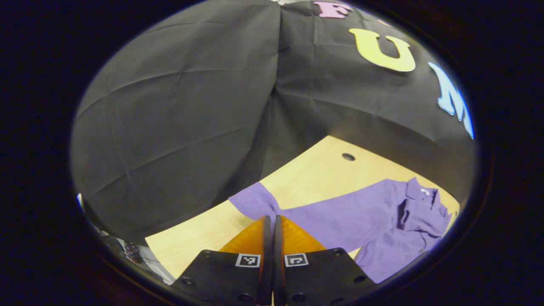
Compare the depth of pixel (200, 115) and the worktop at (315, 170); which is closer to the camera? That would be the worktop at (315, 170).
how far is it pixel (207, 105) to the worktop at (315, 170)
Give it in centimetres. Close to 56.2cm.
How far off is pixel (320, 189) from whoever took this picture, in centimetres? About 30.8cm.
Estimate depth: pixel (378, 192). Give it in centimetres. Around 28.2cm.
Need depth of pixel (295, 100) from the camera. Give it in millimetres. It's about 742mm away.
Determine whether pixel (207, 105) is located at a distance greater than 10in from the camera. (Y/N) Y
